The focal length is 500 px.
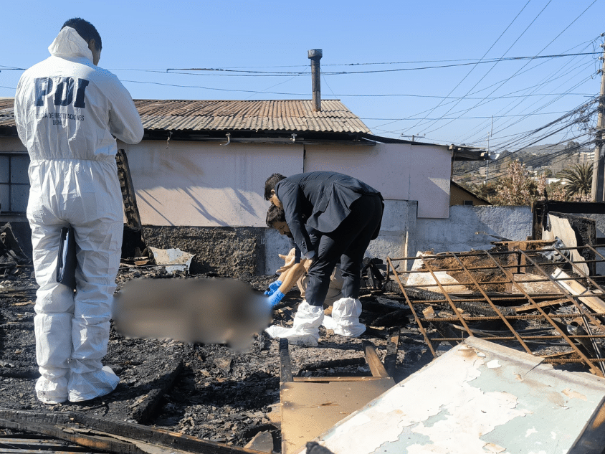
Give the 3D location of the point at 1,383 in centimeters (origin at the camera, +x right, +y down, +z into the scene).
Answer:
(-176, 91, 283)

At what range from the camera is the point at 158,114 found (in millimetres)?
10795

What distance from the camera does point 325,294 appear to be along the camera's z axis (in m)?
3.70

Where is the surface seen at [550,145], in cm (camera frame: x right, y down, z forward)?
(886, -290, 1826)

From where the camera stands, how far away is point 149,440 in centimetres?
205

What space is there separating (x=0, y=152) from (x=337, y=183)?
321 inches

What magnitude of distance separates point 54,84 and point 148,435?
1757 mm

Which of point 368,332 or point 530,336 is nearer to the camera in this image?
point 530,336

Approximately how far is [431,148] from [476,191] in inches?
440

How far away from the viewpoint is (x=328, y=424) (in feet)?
7.45

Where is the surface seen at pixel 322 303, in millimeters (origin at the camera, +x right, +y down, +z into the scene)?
(142, 563, 3676)

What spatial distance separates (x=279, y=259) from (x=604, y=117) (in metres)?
11.6

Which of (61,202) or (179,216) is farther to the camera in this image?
(179,216)

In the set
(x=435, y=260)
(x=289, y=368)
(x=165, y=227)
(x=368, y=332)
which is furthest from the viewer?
(x=165, y=227)

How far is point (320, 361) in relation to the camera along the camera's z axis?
3.42 m

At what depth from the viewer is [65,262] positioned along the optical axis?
2.50 meters

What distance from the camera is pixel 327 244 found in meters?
3.66

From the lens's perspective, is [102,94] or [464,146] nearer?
[102,94]

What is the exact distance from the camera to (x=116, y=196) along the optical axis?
2639mm

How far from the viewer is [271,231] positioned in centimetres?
941

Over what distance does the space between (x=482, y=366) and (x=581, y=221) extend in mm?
3963

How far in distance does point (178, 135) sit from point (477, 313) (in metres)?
6.75

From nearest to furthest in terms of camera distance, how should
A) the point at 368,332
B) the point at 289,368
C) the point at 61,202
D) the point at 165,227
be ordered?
the point at 61,202, the point at 289,368, the point at 368,332, the point at 165,227
